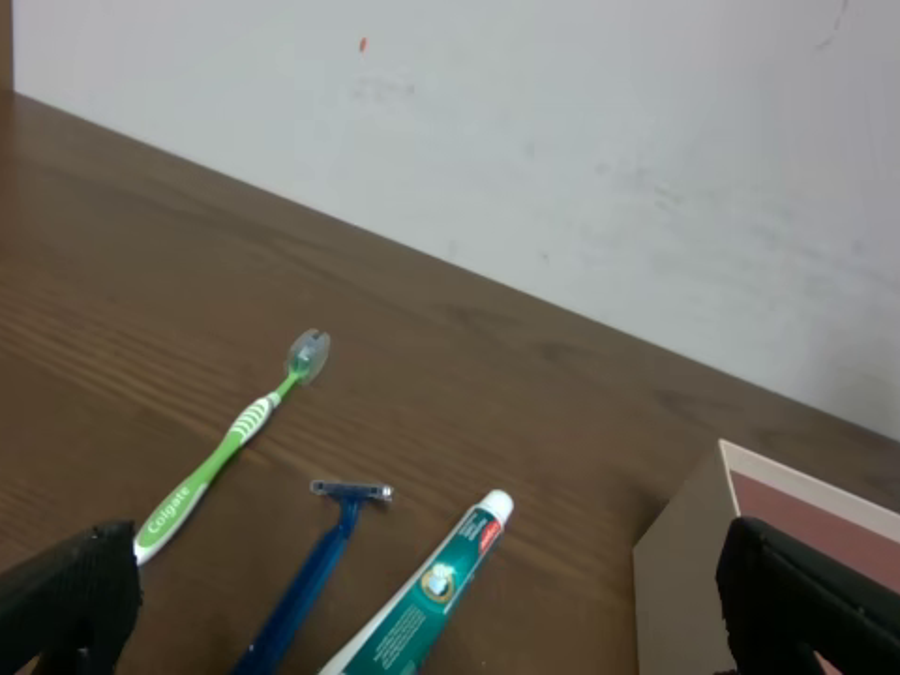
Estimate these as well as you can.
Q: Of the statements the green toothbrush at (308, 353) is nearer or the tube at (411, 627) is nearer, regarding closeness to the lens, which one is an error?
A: The green toothbrush is nearer.
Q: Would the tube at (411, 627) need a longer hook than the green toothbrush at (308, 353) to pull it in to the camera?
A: No.
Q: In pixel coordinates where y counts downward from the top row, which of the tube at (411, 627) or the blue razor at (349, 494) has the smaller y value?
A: The blue razor.
